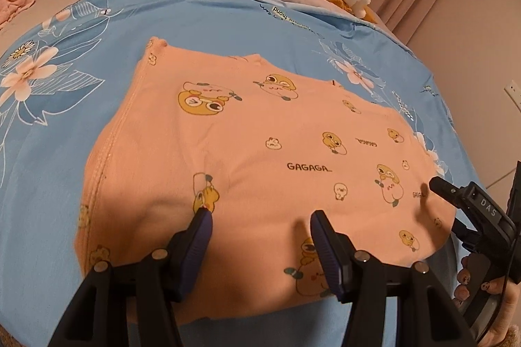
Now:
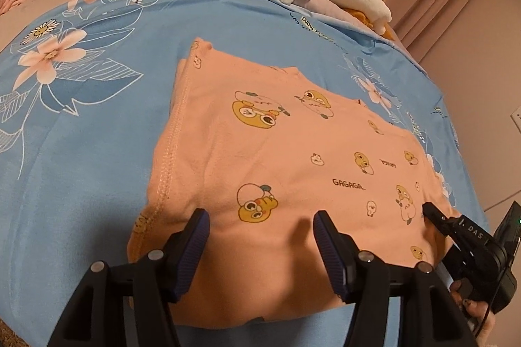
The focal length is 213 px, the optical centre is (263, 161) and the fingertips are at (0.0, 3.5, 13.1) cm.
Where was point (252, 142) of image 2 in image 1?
[196, 131]
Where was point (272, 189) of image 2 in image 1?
[214, 179]
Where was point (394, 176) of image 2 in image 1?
[375, 155]
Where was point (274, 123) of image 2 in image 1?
[222, 109]
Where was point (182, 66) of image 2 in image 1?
[138, 66]
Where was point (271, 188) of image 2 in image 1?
[213, 177]
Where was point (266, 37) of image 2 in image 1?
[231, 30]
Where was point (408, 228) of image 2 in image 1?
[394, 211]
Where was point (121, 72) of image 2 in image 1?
[86, 81]
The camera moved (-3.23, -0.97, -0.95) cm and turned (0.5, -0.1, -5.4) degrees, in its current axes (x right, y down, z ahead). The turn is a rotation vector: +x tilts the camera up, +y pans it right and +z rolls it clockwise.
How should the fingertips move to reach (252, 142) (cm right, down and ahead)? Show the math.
Same point in image 1: (196, 131)
Lens distortion: small
Without the rotation = (196, 131) rotated by (-0.5, 0.1, 5.4) degrees = (200, 127)
Disparity in x = 200 - 252 = -52 px
Pixels from centre = 200 - 263 = -63 px
Depth = (focal length * move right - pixels from centre * move ahead) / disparity = (213 * (-3.23) - (-63) * (-0.95)) / (-52) = (-687.99 - 59.85) / (-52) = -747.84 / (-52) = 14.4 cm
Right of the camera = (x - centre x) * depth / focal length = (252 - 263) * 14.4 / 213 = -0.7 cm
Down from the camera = (y - centre y) * depth / focal length = (142 - 161) * 14.4 / 213 = -1.3 cm
From the fingertips = (right, down, depth) - fingertips = (-0.7, -1.3, 14.4) - (0.0, 3.5, 13.1) = (-0.7, -4.8, 1.3) cm
Between the fingers? no
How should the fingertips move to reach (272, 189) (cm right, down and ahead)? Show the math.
Same point in image 1: (214, 179)
Lens distortion: small
Without the rotation = (214, 179) rotated by (-0.5, 0.1, 5.4) degrees = (213, 176)
Disparity in x = 213 - 272 = -59 px
Pixels from centre = 213 - 263 = -50 px
Depth = (focal length * move right - pixels from centre * move ahead) / disparity = (213 * (-3.23) - (-50) * (-0.95)) / (-59) = (-687.99 - 47.5) / (-59) = -735.49 / (-59) = 12.5 cm
Right of the camera = (x - centre x) * depth / focal length = (272 - 263) * 12.5 / 213 = 0.5 cm
Down from the camera = (y - centre y) * depth / focal length = (189 - 161) * 12.5 / 213 = 1.6 cm
From the fingertips = (right, down, depth) - fingertips = (0.5, 1.6, 12.5) - (0.0, 3.5, 13.1) = (0.5, -1.9, -0.6) cm
Between the fingers? no
